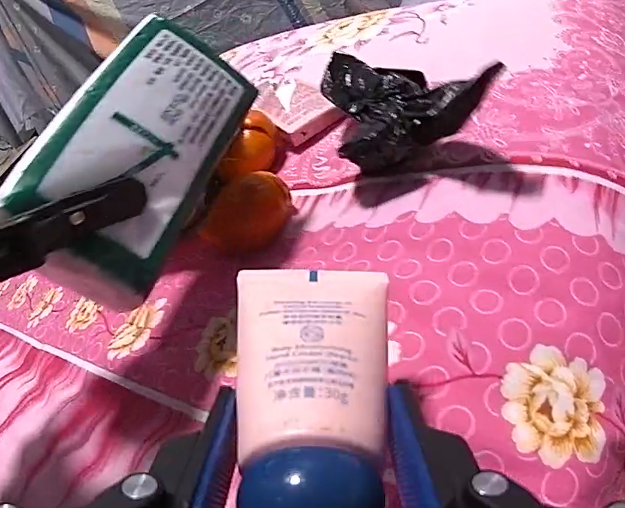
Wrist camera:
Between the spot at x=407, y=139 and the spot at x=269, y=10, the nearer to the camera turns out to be the spot at x=407, y=139.
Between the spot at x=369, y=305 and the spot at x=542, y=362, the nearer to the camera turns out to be the spot at x=369, y=305.
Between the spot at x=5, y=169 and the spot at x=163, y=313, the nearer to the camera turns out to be the spot at x=163, y=313.
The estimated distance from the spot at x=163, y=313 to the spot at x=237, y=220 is 8.1cm.
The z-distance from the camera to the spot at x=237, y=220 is 30.3cm.
